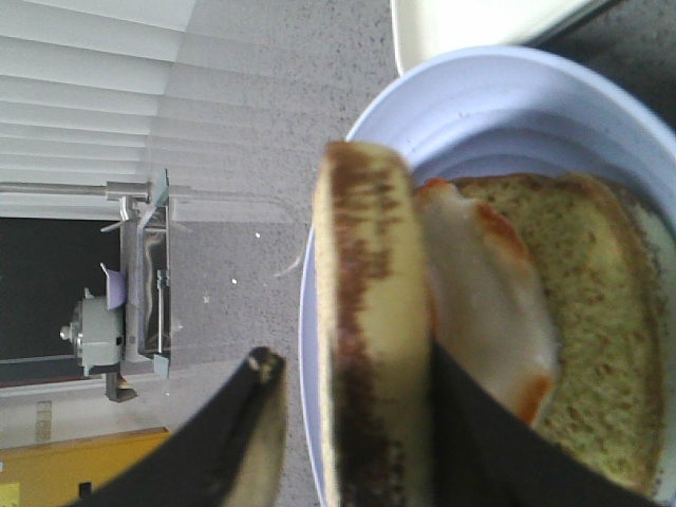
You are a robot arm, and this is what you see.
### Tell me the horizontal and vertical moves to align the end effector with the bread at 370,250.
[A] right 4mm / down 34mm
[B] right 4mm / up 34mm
[B]

